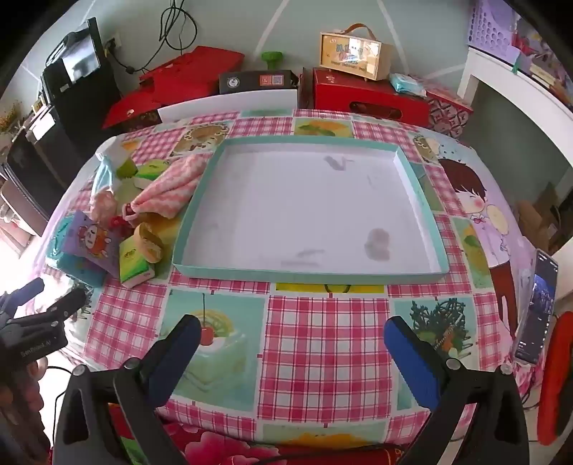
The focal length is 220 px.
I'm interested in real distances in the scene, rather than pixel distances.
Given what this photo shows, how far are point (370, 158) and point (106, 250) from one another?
41.0cm

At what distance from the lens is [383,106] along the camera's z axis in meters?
0.455

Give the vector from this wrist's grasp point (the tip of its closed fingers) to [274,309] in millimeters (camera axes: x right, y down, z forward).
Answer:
(-16, 19, 80)

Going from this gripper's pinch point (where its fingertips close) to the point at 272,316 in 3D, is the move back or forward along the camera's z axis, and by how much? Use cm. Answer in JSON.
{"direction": "forward", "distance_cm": 7.6}

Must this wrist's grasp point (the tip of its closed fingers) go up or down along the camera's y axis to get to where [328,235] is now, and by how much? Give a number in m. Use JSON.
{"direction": "up", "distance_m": 0.056}

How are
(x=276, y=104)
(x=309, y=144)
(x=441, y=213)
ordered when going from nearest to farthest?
(x=441, y=213), (x=309, y=144), (x=276, y=104)

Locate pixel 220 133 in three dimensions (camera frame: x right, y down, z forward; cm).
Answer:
(-14.2, -24.1, 38.3)

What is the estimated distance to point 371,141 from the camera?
30.6 centimetres

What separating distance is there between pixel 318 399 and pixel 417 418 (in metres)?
0.105

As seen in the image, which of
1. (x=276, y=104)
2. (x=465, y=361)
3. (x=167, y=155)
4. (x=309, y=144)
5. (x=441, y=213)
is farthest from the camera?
(x=276, y=104)

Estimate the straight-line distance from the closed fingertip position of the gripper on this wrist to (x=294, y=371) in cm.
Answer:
8.5

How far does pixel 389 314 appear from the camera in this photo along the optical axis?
0.655 ft

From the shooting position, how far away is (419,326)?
0.623 feet

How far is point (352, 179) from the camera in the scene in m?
0.294

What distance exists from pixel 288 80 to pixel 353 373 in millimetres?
589

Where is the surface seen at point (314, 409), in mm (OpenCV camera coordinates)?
(21, 138, 157)

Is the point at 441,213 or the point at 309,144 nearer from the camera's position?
the point at 441,213

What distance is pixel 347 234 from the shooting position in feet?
0.809

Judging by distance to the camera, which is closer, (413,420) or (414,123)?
(413,420)

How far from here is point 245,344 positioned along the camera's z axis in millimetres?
192

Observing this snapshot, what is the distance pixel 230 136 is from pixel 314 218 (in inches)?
10.23

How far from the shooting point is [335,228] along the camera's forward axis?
0.252m

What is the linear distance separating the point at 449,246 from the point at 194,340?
297mm

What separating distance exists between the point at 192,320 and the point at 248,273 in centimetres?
11.6

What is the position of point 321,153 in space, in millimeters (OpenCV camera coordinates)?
(50, -159, 327)

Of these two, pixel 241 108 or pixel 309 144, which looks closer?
pixel 309 144

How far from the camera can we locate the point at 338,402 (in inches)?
6.27
